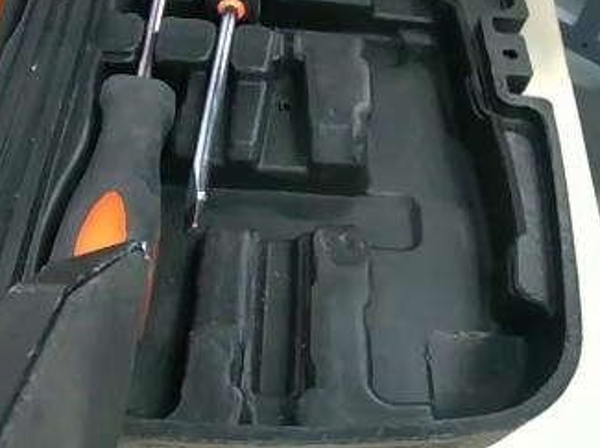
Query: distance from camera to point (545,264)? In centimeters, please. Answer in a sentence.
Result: From the viewpoint of this photo, point (545,264) is 18.9 cm away.
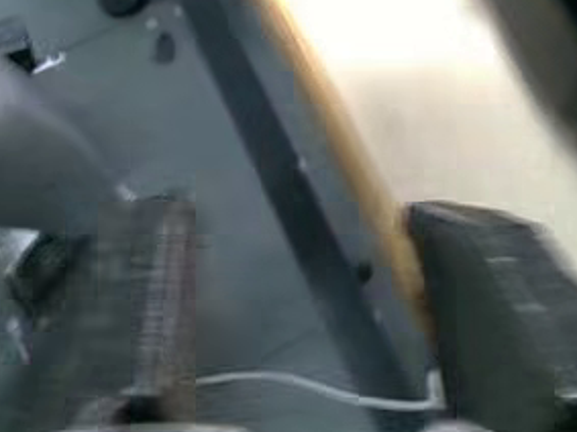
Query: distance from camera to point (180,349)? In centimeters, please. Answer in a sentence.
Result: From the viewpoint of this photo, point (180,349) is 7.0 cm away.
